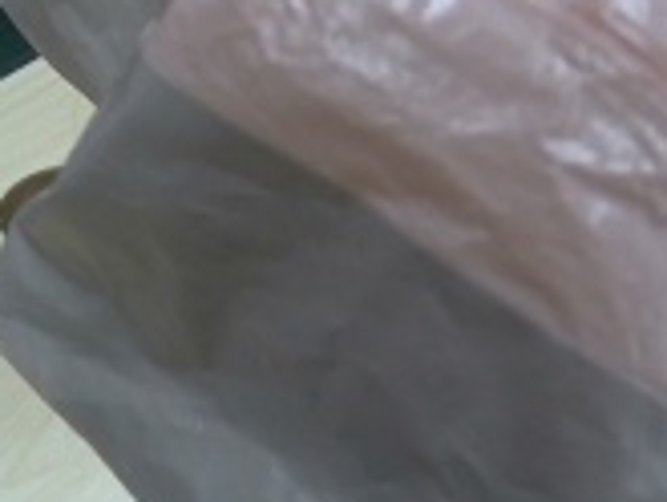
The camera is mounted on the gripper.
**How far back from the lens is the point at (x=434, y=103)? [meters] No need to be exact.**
0.06

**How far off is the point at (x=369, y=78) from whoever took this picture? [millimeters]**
63

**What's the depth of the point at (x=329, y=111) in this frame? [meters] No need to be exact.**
0.06

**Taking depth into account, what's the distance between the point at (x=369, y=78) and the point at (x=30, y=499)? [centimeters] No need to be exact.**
27

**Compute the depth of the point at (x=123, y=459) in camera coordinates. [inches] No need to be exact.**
3

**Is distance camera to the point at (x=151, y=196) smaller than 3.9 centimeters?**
no

